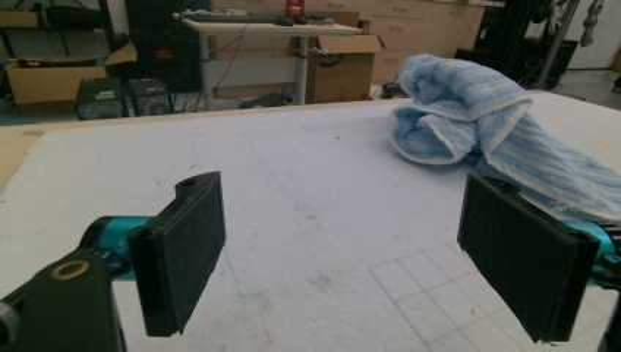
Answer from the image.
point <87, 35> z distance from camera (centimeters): 225.8
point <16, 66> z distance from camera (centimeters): 198.8
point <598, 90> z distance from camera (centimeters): 317.3
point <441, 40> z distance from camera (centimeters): 288.7
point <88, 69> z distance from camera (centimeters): 206.2
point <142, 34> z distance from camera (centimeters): 217.9
